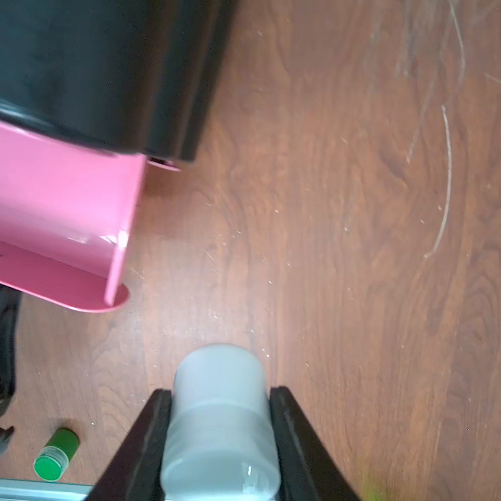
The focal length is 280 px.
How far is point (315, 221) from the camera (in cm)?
24.9
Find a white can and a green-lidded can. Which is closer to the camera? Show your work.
White can: pixel (220, 451), depth ≈ 6.6 cm
Green-lidded can: pixel (50, 463), depth ≈ 30.0 cm
Compare the depths: 6.6 < 30.0
Closer to the camera: white can
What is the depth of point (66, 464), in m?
0.309
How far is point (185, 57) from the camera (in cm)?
14.3
